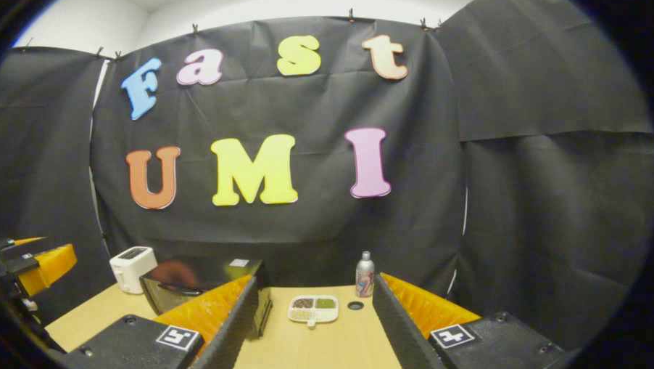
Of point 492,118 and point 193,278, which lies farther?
point 492,118

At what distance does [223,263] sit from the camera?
2.080 ft

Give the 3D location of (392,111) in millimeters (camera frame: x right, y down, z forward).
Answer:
(271, -336, 876)

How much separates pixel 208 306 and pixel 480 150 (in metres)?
0.955

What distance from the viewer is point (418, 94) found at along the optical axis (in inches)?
34.69

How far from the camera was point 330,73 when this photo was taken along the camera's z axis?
884mm

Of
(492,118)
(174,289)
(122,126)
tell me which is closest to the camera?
(174,289)

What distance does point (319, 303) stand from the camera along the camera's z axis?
66.9cm

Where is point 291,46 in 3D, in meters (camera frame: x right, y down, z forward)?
(-0.152, -0.724, 0.878)

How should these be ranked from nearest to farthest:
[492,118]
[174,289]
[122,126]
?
[174,289]
[492,118]
[122,126]

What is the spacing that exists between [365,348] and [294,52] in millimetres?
1250

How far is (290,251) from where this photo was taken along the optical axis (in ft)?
2.836

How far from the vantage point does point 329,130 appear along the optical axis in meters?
0.878

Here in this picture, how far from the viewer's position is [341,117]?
88.0 centimetres

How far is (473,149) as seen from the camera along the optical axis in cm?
79.3

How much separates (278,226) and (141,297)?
0.678 m

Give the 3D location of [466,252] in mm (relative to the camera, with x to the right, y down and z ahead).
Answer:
(602, 321, 817)

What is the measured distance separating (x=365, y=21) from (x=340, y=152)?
821 millimetres

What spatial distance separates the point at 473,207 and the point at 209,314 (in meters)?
0.966

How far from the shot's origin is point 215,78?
0.844 meters

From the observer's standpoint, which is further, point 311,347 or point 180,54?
point 180,54

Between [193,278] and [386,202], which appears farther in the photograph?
[386,202]

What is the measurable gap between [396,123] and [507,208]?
1.845 ft
